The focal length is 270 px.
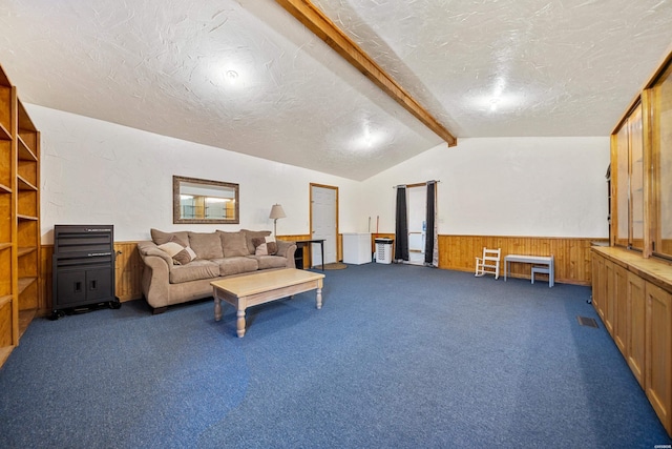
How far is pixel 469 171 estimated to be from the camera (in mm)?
5566

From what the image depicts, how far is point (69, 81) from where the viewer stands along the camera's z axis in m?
2.63

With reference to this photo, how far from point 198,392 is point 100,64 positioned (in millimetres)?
2960

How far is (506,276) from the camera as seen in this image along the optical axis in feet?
16.2

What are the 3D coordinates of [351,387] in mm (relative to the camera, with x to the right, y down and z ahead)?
(96, 1023, 1666)

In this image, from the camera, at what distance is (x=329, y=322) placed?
9.00ft

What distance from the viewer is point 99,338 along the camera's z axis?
94.3 inches

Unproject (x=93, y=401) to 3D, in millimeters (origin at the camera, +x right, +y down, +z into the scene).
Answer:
(-1410, 1028, 1544)

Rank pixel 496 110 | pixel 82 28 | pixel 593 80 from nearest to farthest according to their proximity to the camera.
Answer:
pixel 82 28, pixel 593 80, pixel 496 110

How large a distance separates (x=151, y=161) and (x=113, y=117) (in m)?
0.66

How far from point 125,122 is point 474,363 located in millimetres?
4669

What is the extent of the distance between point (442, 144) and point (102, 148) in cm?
599

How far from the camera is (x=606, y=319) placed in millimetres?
2533

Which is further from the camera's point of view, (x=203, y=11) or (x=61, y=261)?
(x=61, y=261)

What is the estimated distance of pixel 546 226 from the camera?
189 inches

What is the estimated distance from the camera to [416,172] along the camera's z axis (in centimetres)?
641

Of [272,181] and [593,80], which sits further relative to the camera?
[272,181]

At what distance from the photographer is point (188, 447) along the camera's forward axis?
1221 millimetres

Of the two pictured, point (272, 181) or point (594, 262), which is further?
point (272, 181)

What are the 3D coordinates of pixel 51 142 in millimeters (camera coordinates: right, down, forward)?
(-3309, -954, 3088)

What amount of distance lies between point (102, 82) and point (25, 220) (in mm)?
1671

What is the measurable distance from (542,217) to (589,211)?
2.08 ft

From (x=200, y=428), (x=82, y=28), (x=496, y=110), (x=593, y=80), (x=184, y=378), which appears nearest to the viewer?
(x=200, y=428)
